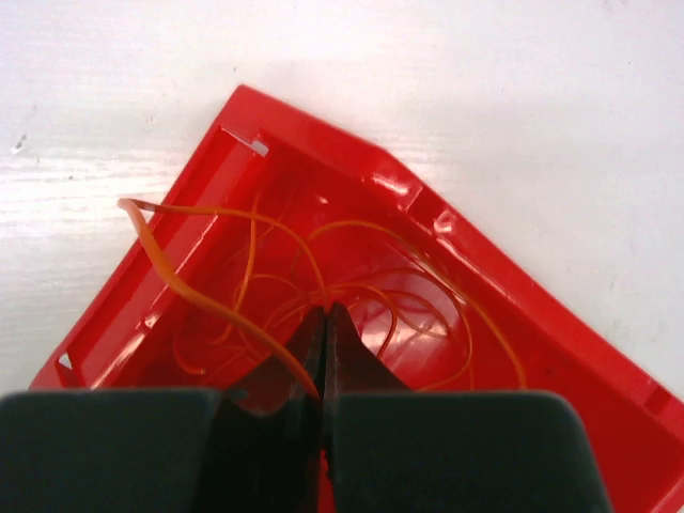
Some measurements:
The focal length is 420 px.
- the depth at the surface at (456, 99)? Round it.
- The depth of the surface at (456, 99) is 18 centimeters.
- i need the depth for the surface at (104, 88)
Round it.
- From the viewpoint of this photo, the surface at (104, 88) is 15 centimeters away.
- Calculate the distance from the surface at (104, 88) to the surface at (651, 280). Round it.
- Measured point to point, the surface at (104, 88) and the surface at (651, 280) are 26 centimeters apart.
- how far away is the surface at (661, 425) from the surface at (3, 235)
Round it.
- The distance from the surface at (3, 235) to the surface at (661, 425) is 23 centimeters.
